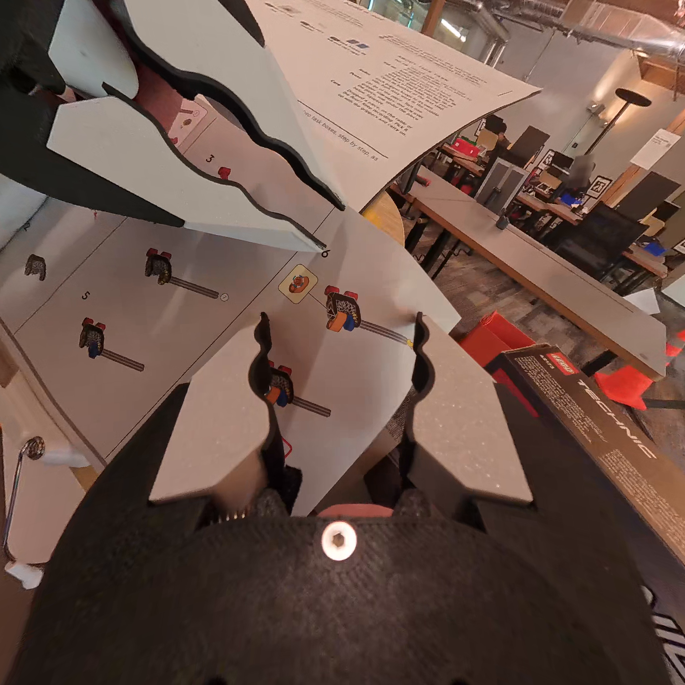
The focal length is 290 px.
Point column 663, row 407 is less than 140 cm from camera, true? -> no
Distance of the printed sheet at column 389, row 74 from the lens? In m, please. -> approx. 0.208 m
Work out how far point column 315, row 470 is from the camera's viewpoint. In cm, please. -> approx. 13.9 cm
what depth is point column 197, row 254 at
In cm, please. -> approx. 16.2 cm
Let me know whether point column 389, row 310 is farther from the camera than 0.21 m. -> no
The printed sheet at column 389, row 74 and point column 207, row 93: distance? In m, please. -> approx. 0.167 m
